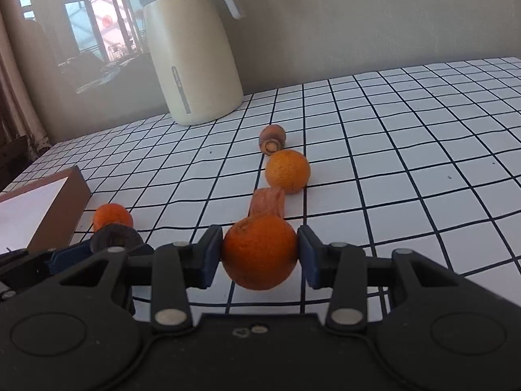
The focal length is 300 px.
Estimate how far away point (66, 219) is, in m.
0.282
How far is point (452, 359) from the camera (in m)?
0.038
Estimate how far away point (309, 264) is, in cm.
10.1
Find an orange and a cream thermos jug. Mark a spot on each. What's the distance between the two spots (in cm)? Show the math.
Orange: at (259, 246), depth: about 11.8 cm
Cream thermos jug: at (188, 42), depth: about 42.1 cm
Offset across the image: about 23.9 cm
Depth offset = 42.1 - 11.8 = 30.3 cm
Straight-line distance = sqrt(offset across the image^2 + depth offset^2) = sqrt(23.9^2 + 30.3^2) = 38.6 cm
